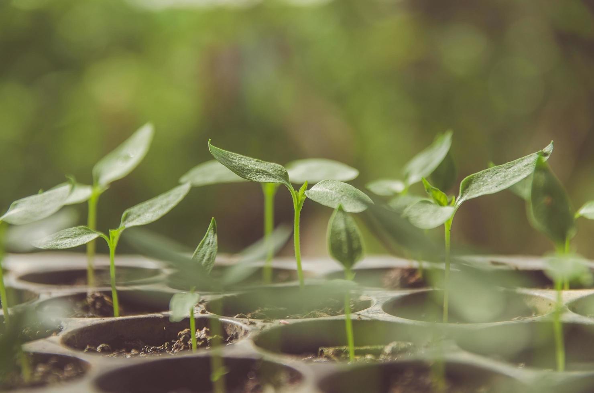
- Tell me how far into the scene the green leaf at pixel x=499, y=176 sits, measured from the camera. Round it.
- Roughly 25 centimetres
- Which is closer to where the photo was taken from, point x=141, y=306 or the green stem at pixel x=446, y=268?
- The green stem at pixel x=446, y=268
- depth of the green seedling sprout at pixel x=468, y=190
Round it.
- Roughly 26 centimetres
- From the camera's point of view, is point x=76, y=298 more than 20 centimetres away? (yes/no)
- Yes
- Report the depth value at point x=308, y=337. Round it.
- Roughly 29 centimetres
